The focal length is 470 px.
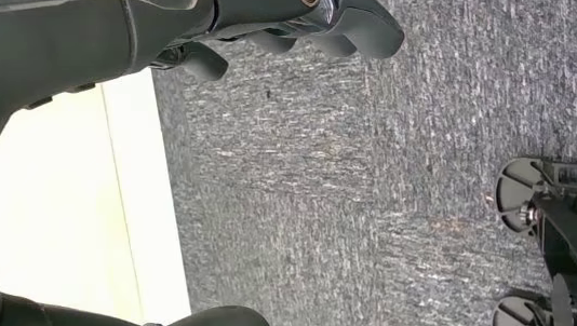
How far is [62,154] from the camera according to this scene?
1120mm

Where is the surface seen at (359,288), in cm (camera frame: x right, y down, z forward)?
(13.5, 24.2, 89.4)

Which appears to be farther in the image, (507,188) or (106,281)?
(106,281)

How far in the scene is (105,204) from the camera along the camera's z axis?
1.200 meters

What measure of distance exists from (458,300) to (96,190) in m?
0.893

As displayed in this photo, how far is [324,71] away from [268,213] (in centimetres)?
34.6

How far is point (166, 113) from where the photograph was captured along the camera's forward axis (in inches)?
46.71

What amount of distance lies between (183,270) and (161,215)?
182mm

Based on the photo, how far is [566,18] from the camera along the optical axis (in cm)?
55.9

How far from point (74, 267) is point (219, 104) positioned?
1.807 feet

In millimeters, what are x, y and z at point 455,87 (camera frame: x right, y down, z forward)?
(239, -108, 673)

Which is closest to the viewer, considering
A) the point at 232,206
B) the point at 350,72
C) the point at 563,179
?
the point at 563,179

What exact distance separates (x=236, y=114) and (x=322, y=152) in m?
0.239

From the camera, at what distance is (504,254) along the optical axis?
686 millimetres

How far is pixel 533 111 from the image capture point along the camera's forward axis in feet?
1.992

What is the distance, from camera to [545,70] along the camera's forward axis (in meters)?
0.587

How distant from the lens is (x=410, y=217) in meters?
0.781

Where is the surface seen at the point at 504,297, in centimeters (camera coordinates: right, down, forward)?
(32.5, 20.3, 70.2)

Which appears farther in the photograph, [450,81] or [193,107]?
[193,107]

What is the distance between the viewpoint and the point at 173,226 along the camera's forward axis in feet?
4.372

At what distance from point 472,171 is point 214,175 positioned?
620 mm

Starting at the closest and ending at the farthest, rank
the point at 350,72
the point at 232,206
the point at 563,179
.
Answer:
the point at 563,179 → the point at 350,72 → the point at 232,206

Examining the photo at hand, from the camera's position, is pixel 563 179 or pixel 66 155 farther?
pixel 66 155
